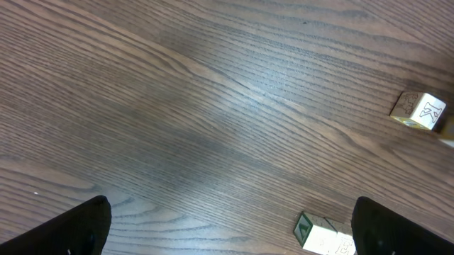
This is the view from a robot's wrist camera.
Forward distance along the tool axis, fingertips to the block at [418, 109]? -> 0.150 m
Tell me if the block at [418, 109] is further right than the fingers. Write 1 for yes and 0 for no. -> 1
